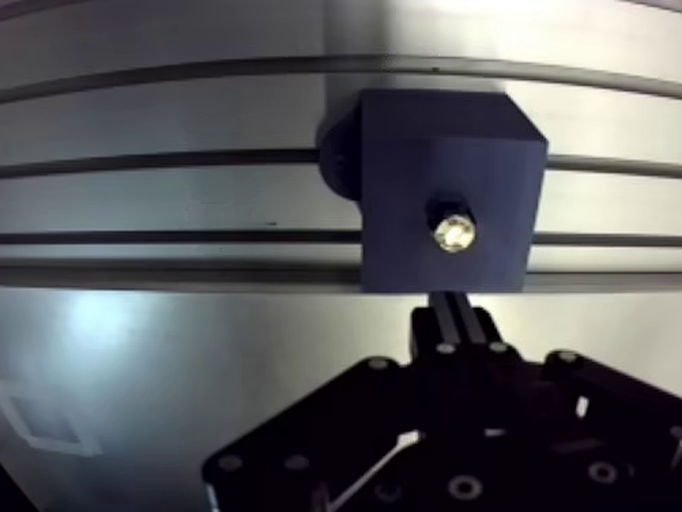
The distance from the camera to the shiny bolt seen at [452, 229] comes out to 20.3 cm.
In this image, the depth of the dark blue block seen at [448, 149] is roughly 19.5 cm.
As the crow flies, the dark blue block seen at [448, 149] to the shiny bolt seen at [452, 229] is 3.2 cm.
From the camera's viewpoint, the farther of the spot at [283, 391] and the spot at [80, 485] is the spot at [80, 485].
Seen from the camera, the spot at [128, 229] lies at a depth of 30.2 cm.
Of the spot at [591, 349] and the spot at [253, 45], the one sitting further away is the spot at [591, 349].
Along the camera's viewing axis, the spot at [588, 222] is 28.7 cm out.
